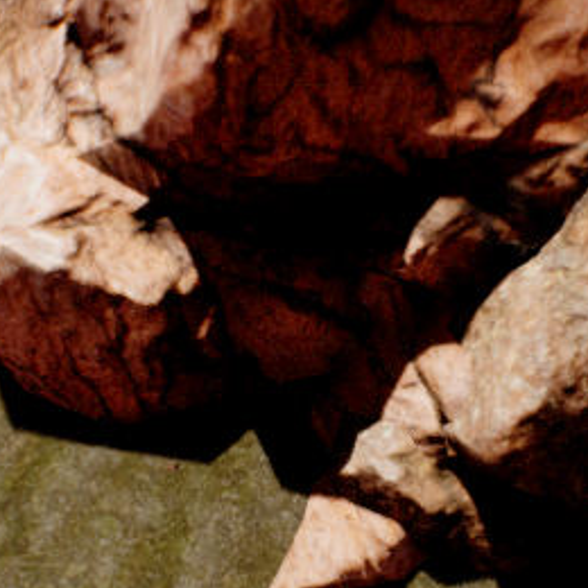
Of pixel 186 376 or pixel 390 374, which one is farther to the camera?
pixel 186 376

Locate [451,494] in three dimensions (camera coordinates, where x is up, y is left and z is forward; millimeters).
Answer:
(-2850, -2224, 9840)

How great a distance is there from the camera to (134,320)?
11407mm

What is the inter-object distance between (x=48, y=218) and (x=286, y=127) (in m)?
4.64

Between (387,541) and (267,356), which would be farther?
(267,356)

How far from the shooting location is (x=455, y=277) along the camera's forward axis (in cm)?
1055

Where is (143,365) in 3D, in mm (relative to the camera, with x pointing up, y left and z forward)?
(-1220, 2404, 11799)

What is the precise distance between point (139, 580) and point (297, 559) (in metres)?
2.93

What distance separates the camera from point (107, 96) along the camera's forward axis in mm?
13228

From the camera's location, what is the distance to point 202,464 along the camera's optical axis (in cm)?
1196

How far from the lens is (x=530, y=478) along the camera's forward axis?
8.88 metres

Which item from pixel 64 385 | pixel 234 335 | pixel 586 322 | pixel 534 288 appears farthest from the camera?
pixel 64 385

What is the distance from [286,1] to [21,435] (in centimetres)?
916

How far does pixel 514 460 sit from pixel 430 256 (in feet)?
10.1

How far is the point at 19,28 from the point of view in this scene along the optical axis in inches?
611

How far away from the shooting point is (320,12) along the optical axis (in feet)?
30.3

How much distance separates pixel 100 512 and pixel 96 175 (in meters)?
5.77

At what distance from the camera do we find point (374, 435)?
34.3ft

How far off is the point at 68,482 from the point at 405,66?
8.96 m

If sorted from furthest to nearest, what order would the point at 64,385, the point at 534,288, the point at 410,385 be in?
the point at 64,385, the point at 410,385, the point at 534,288

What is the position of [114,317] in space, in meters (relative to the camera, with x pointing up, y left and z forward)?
(-0.44, 2.80, 11.57)

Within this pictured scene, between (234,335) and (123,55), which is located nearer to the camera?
(234,335)

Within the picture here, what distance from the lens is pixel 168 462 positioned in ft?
40.1
